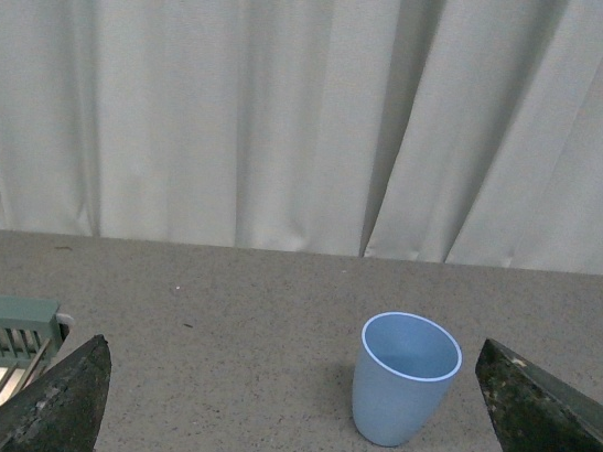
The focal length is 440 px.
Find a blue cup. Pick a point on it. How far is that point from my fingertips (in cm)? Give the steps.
Where the fingertips would meet: at (287, 364), depth ~ 10.2 cm
Blue cup: at (408, 364), depth ~ 40.1 cm
Ahead = object depth - fingertip depth = 40.1 - 10.2 = 29.9 cm
Right of the fingertips ~ 13.7 cm
Down from the fingertips ~ 6.3 cm
Total distance = sqrt(ahead**2 + right**2 + down**2) = sqrt(29.9**2 + 13.7**2 + 6.3**2) = 33.5 cm
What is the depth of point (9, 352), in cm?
52.1
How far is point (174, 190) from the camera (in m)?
0.619
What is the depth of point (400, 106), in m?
0.551
